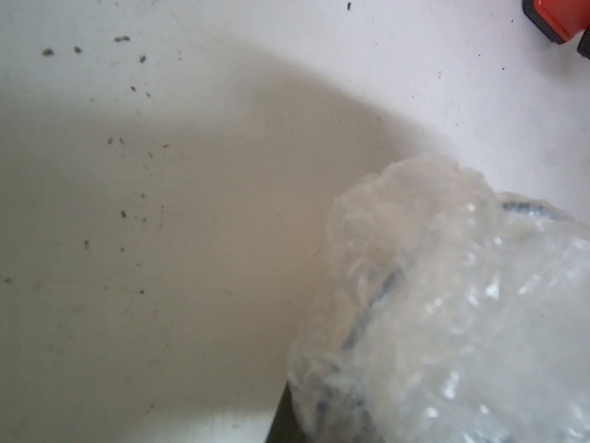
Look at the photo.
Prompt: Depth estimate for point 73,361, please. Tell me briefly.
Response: The depth of point 73,361 is 3.4 inches.

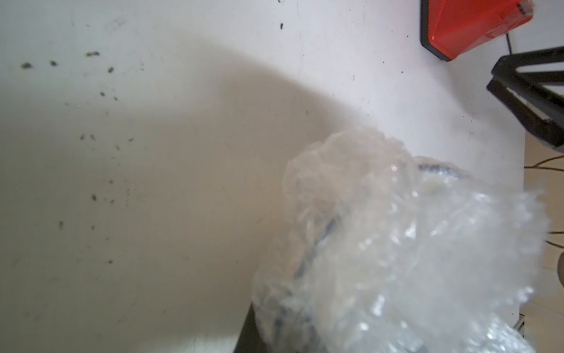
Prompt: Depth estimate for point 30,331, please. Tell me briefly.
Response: The depth of point 30,331 is 2.7 inches.

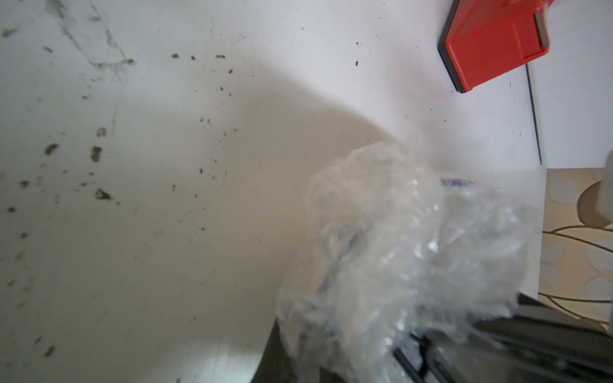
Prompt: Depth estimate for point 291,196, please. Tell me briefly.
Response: The depth of point 291,196 is 4.5 inches.

